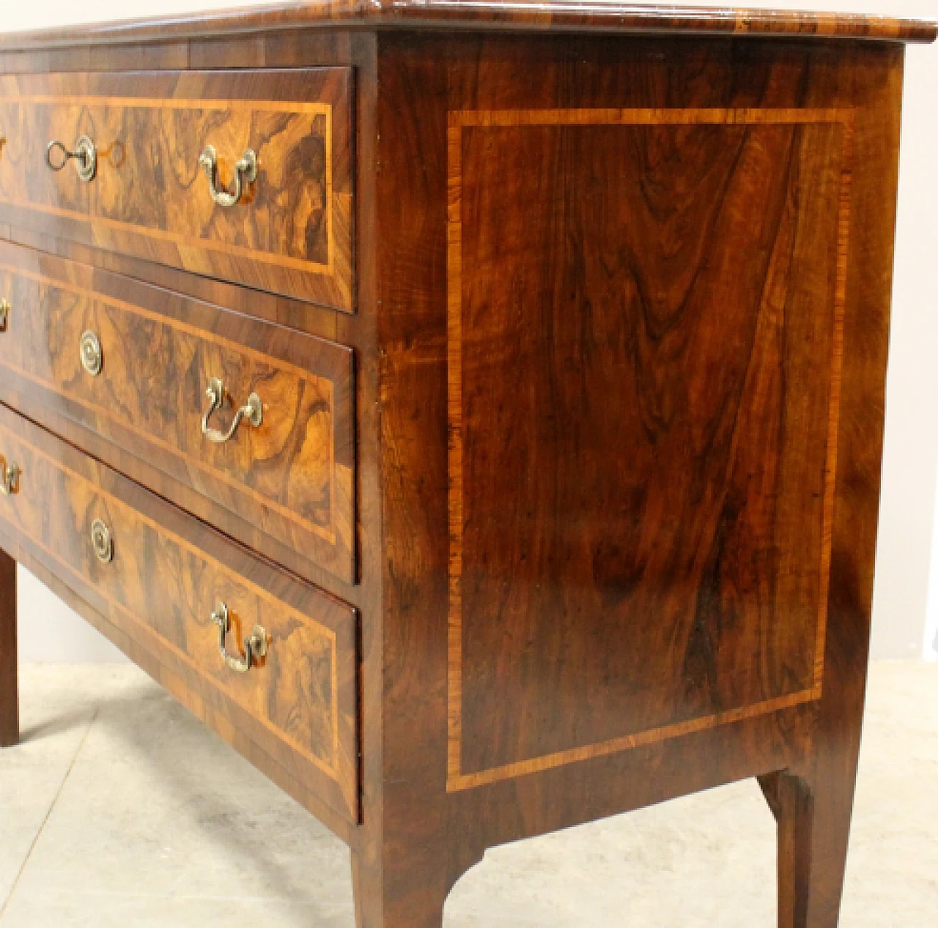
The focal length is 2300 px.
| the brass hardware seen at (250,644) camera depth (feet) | 8 |
